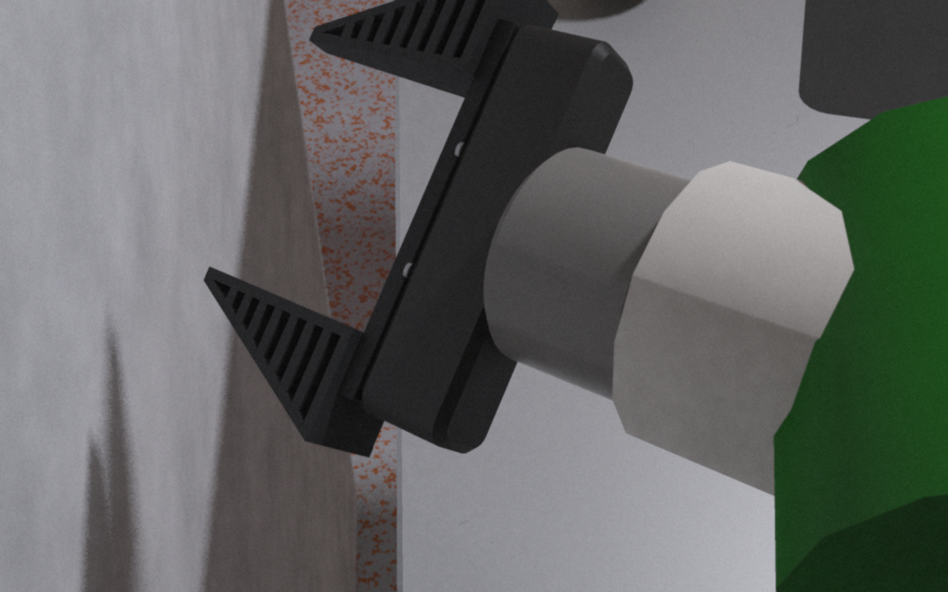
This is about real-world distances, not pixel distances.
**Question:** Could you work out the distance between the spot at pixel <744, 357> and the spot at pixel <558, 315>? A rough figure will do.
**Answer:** 2in

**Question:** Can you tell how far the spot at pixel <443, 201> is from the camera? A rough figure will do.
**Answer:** 12in

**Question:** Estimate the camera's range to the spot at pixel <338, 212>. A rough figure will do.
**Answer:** 70in

